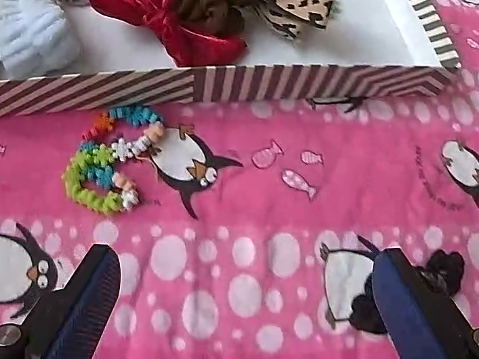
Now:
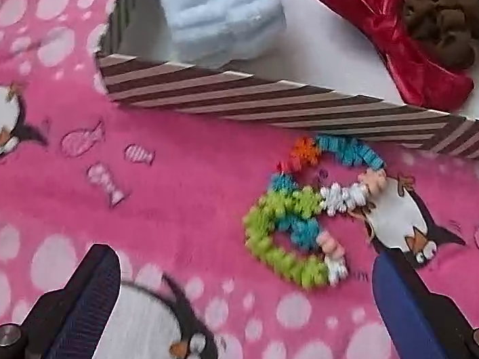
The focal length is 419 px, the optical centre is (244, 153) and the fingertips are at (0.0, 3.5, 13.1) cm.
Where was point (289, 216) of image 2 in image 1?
[91, 167]
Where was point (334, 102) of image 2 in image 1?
[103, 82]
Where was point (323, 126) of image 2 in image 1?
[110, 101]
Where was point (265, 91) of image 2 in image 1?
[57, 85]
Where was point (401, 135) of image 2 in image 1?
[171, 94]
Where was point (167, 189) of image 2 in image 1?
[15, 169]
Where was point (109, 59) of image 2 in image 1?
out of view
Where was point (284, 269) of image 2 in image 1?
[89, 203]
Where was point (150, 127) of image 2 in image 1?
[3, 130]
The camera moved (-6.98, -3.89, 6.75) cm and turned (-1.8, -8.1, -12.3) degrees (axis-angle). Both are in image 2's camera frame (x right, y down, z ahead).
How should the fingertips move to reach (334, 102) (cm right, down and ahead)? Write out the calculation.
In image 1: (103, 82)
Lens distortion: small
With the camera's turn undone = (103, 82) rotated by (1.8, 8.1, 12.3) degrees = (184, 50)
Shift in x = 184 − 334 = -150 px
Pixels from centre = 184 − 244 = -60 px
Depth = (focal length × move right − pixels from centre × move ahead) ÷ shift = (419 × (-6.98) − (-60) × 6.75) ÷ (-150) = (-2924.62 − (-405)) ÷ (-150) = -2519.62 ÷ (-150) = 16.8 cm
Right of the camera = (x − centre x) × depth ÷ focal length = (334 − 244) × 16.8 ÷ 419 = 3.6 cm
Down from the camera = (y − centre y) × depth ÷ focal length = (102 − 153) × 16.8 ÷ 419 = -2.0 cm
From the fingertips = (right, down, depth) − fingertips = (3.6, -2.0, 16.8) − (0.0, 3.5, 13.1) = (3.6, -5.5, 3.7) cm
Between the fingers? no
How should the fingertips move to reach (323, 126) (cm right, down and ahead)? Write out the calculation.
In image 1: (110, 101)
Lens distortion: small
With the camera's turn undone = (110, 101) rotated by (1.8, 8.1, 12.3) degrees = (187, 69)
Shift in x = 187 − 323 = -136 px
Pixels from centre = 187 − 244 = -57 px
Depth = (focal length × move right − pixels from centre × move ahead) ÷ shift = (419 × (-6.98) − (-57) × 6.75) ÷ (-136) = (-2924.62 − (-384.75)) ÷ (-136) = -2539.87 ÷ (-136) = 18.7 cm
Right of the camera = (x − centre x) × depth ÷ focal length = (323 − 244) × 18.7 ÷ 419 = 3.5 cm
Down from the camera = (y − centre y) × depth ÷ focal length = (126 − 153) × 18.7 ÷ 419 = -1.2 cm
From the fingertips = (right, down, depth) − fingertips = (3.5, -1.2, 18.7) − (0.0, 3.5, 13.1) = (3.5, -4.7, 5.6) cm
Between the fingers? no
